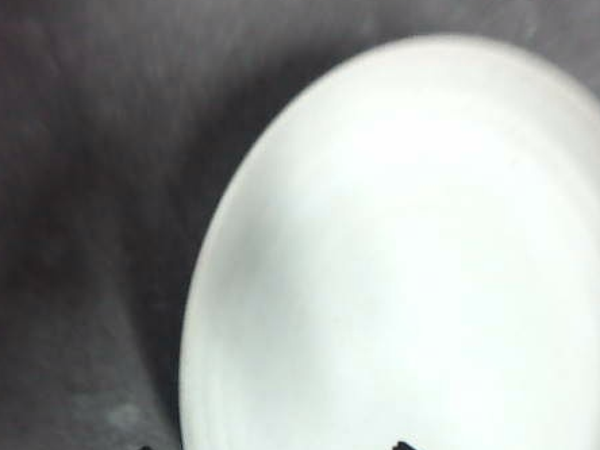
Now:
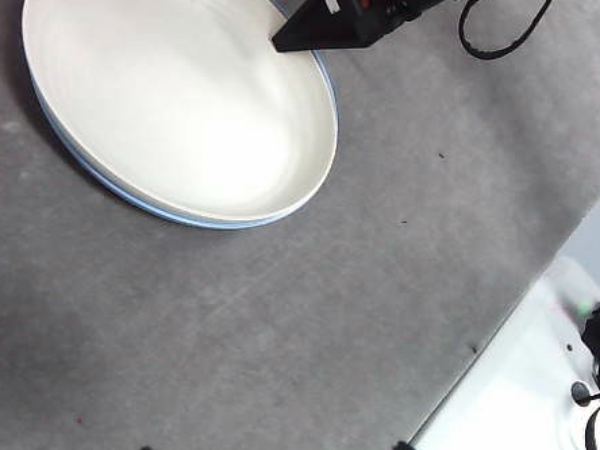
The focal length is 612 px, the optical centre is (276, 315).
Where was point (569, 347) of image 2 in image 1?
out of view
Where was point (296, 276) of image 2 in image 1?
out of view
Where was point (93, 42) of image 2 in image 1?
[310, 246]
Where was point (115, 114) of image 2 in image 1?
[311, 402]
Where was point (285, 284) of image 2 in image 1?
out of view
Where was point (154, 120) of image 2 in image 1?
[375, 412]
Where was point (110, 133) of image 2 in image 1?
[292, 446]
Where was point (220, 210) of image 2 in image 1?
out of view
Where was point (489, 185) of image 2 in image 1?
out of view
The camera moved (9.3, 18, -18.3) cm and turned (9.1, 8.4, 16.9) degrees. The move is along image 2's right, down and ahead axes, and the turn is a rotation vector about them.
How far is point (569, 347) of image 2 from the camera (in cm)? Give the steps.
Match in image 1: out of view, so can't triangulate
Depth by eye ≈ 49.1 cm
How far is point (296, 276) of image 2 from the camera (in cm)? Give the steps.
Match in image 1: out of view, so can't triangulate
Depth by eye ≈ 40.2 cm
